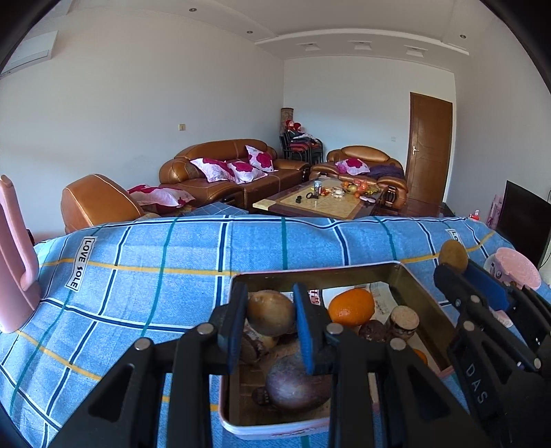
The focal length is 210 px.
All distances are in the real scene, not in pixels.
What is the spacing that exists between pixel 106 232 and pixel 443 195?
4697 millimetres

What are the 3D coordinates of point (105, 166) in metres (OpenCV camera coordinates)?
(-1.672, -0.703, 1.578)

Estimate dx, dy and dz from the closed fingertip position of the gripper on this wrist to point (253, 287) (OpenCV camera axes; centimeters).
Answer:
(-1.7, 2.1, 9.3)

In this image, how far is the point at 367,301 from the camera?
0.584 feet

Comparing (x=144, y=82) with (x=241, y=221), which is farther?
(x=144, y=82)

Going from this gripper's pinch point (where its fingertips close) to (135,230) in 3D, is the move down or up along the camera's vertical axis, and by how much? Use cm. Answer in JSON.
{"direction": "up", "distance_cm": 4.3}

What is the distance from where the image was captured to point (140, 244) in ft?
0.854

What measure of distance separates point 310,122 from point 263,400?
4.504 metres

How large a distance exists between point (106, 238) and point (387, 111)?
14.422 ft

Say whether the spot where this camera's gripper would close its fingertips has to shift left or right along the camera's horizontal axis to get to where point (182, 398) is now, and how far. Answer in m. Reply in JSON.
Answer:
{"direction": "left", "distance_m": 0.025}

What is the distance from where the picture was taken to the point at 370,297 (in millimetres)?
181

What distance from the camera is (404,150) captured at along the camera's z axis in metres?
3.155

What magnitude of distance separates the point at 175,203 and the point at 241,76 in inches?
113.81

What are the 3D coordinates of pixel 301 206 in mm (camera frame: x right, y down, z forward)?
(228, -202, 1463)

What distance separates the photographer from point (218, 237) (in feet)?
0.893

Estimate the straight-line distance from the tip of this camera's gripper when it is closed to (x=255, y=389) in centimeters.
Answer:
9.3

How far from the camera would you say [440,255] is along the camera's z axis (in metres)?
0.121

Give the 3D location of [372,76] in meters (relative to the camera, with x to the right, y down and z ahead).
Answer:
(1.988, -3.073, 2.831)

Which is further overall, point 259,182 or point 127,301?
point 259,182

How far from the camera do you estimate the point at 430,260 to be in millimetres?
251

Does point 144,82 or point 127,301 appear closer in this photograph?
point 127,301

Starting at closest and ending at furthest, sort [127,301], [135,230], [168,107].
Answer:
[127,301], [135,230], [168,107]

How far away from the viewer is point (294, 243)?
0.880 feet

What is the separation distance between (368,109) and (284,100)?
5.803ft

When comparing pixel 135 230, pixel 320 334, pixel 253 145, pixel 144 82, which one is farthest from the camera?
pixel 253 145

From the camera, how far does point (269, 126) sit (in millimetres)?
3703

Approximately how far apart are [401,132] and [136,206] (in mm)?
4218
